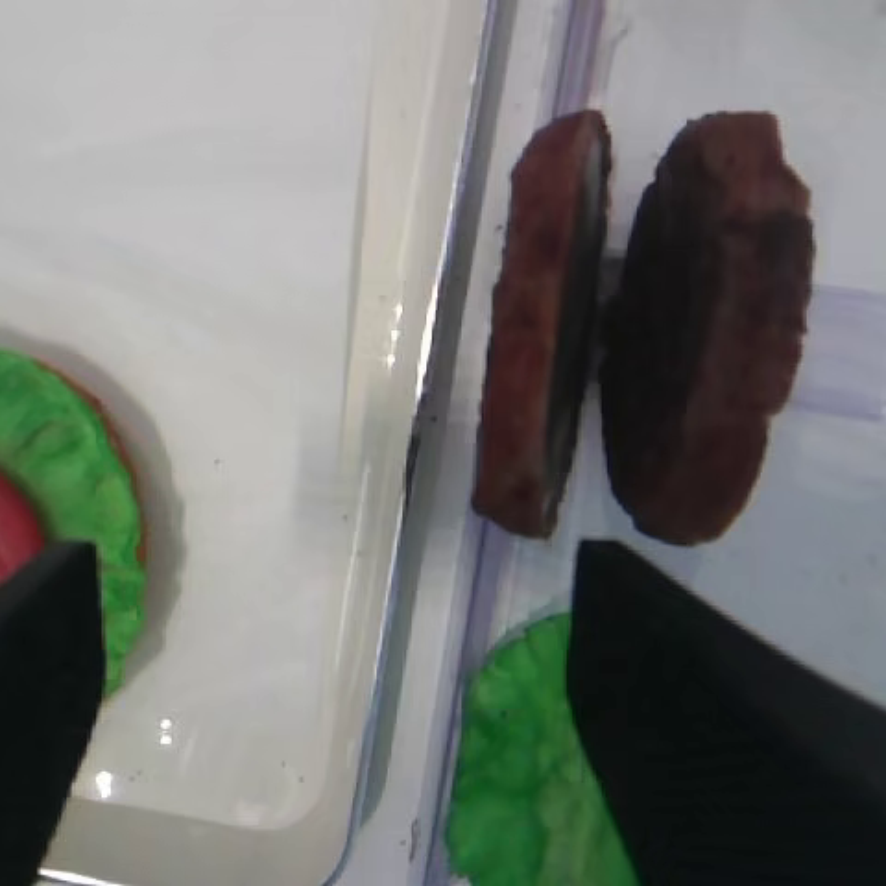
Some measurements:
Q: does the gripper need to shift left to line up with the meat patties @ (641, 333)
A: no
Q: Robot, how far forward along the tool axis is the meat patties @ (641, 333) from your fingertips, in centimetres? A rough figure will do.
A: 9 cm
